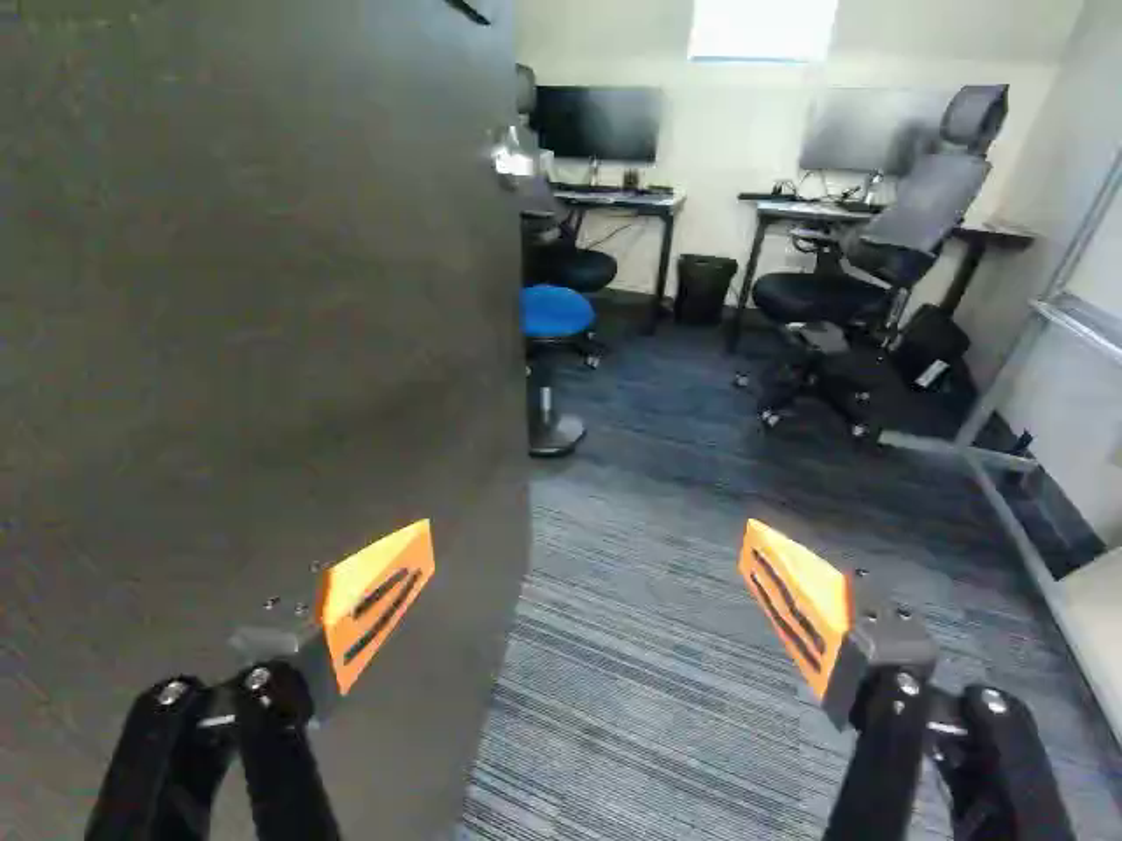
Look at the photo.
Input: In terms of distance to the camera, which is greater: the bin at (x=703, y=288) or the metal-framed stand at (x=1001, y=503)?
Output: the bin
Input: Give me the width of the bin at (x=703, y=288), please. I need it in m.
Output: roughly 0.32 meters
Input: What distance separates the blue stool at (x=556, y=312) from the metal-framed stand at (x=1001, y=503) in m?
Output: roughly 1.56 meters
